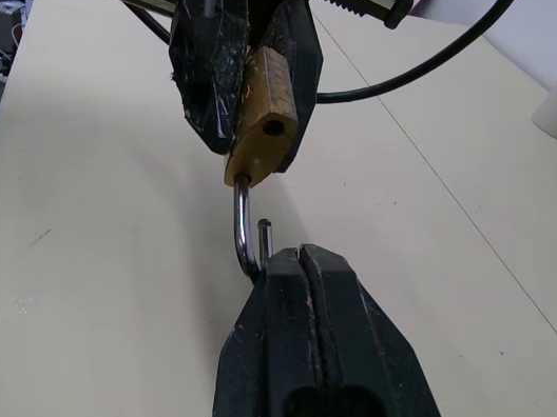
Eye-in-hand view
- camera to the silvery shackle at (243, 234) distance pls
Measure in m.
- 0.097 m
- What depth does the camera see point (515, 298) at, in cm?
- 33.7 cm
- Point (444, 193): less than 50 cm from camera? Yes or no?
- Yes
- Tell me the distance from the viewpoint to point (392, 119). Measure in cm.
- 49.3 cm
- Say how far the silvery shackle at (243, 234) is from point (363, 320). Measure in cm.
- 3.9 cm
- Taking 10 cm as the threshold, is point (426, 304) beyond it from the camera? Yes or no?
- Yes
